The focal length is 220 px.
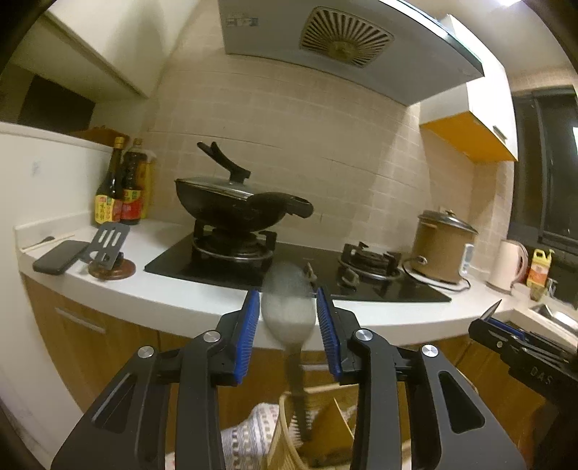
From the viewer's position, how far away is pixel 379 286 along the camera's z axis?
0.51 meters

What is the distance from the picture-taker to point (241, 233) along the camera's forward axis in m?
0.57

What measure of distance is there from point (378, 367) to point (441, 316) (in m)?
0.46

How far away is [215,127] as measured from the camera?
758mm

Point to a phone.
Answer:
(60,255)

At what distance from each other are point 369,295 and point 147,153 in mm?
861

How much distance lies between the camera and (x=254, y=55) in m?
0.69

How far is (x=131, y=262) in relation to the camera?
0.34 metres

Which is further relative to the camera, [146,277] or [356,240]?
[356,240]

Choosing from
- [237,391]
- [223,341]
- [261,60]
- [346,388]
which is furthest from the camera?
[261,60]

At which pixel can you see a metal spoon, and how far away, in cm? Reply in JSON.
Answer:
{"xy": [288, 307], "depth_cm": 12.4}

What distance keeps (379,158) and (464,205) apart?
0.69 meters

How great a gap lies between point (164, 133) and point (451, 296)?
1170 millimetres

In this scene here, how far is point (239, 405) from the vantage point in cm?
33.4

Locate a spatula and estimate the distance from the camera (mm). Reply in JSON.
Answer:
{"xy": [107, 242], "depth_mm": 275}

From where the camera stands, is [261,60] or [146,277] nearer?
[146,277]

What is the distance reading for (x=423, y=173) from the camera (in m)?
0.94

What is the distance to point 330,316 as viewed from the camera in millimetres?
94

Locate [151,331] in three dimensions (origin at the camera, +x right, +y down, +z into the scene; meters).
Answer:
(-0.218, 0.146, 0.283)

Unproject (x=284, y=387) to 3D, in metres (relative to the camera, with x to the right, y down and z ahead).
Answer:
(-0.008, 0.271, 0.344)

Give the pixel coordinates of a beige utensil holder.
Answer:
(285, 430)
